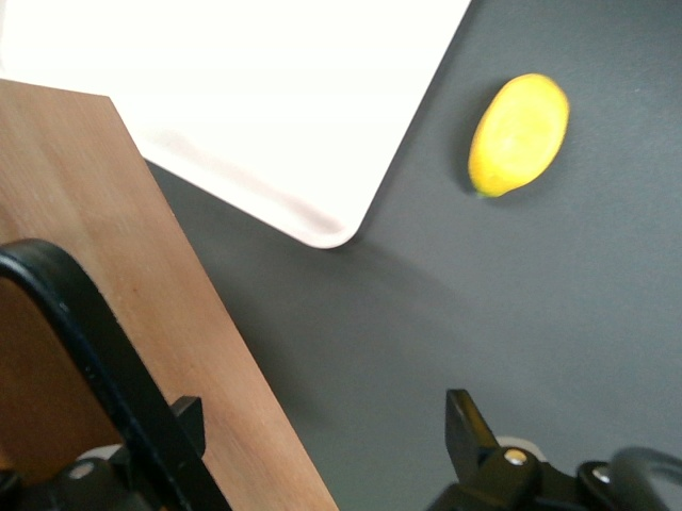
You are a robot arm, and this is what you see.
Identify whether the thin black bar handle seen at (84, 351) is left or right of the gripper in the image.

Left.

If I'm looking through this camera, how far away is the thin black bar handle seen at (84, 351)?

~9.5 centimeters.

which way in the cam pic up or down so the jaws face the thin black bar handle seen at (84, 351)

Up.

